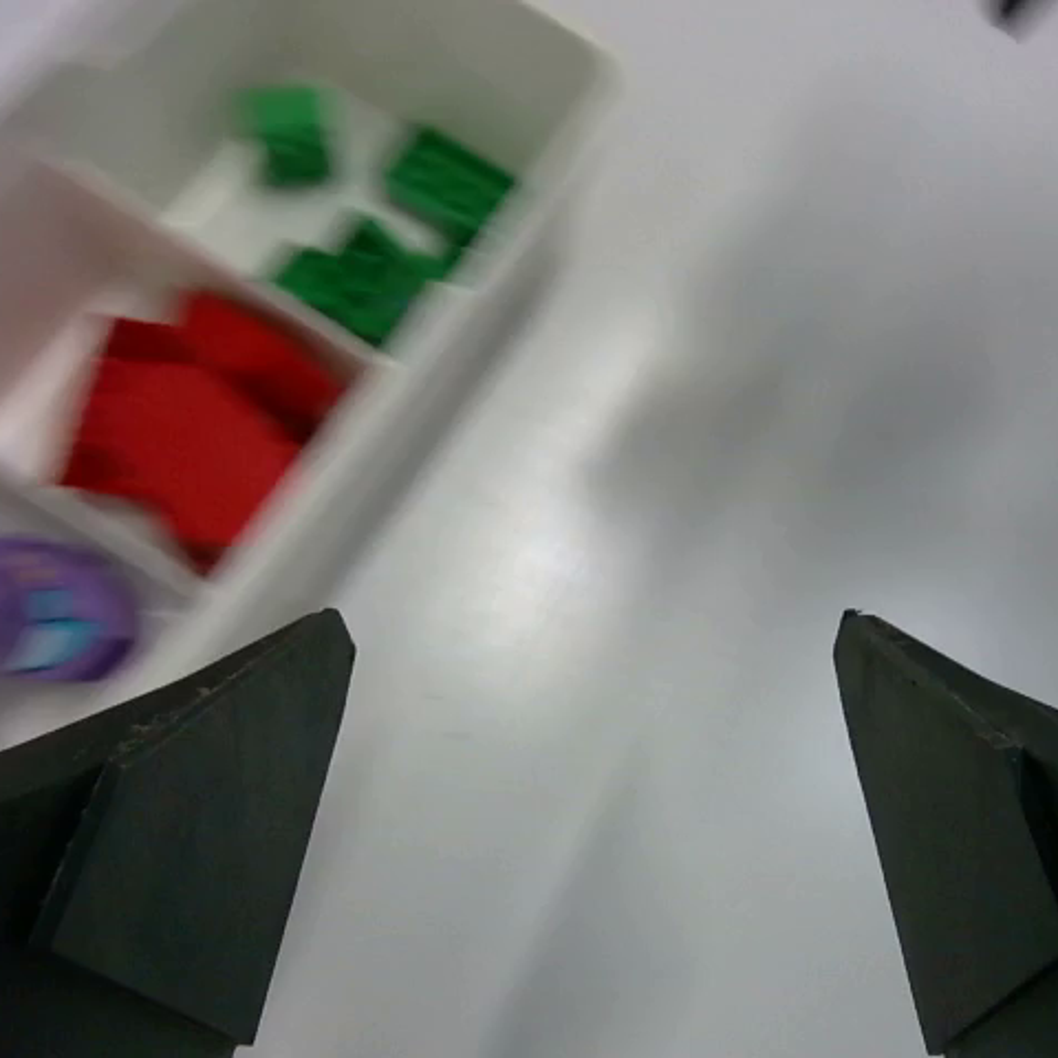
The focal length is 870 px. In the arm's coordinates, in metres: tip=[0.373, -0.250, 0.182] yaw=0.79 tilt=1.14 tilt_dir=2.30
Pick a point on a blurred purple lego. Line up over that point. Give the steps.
Blurred purple lego: at (14, 620)
Where the gripper would land: (549, 707)
Offset right in the image ≈ -0.157 m
Offset up in the image ≈ 0.021 m
Image right, in the arm's axes = (cos(yaw), sin(yaw)) = (cos(0.79), sin(0.79)) = (0.704, 0.710)
Image up, in the arm's axes = (-sin(yaw), cos(yaw)) = (-0.710, 0.704)
Move = offset right × image right + offset up × image up = -0.157 × (0.704, 0.710) + 0.021 × (-0.710, 0.704) = (-0.125, -0.097) m
Target = tip + move = (0.373, -0.250) + (-0.125, -0.097) = (0.248, -0.347) m
Length of the move = √((-0.125)² + (-0.097)²) = 0.158 m
Already lined up (within 0.02 m)? 0.158 ≥ 0.02, so no
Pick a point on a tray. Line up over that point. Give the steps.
Tray: at (492, 285)
Where the gripper would land: (549, 707)
Offset right in the image ≈ -0.021 m
Offset up in the image ≈ 0.122 m
Image right, in the arm's axes = (cos(yaw), sin(yaw)) = (cos(0.79), sin(0.79)) = (0.704, 0.710)
Image up, in the arm's axes = (-sin(yaw), cos(yaw)) = (-0.710, 0.704)
Move = offset right × image right + offset up × image up = -0.021 × (0.704, 0.710) + 0.122 × (-0.710, 0.704) = (-0.101, 0.071) m
Target = tip + move = (0.373, -0.250) + (-0.101, 0.071) = (0.272, -0.179) m
Length of the move = √((-0.101)² + 0.071²) = 0.123 m
Already lined up (within 0.02 m)? 0.123 ≥ 0.02, so no
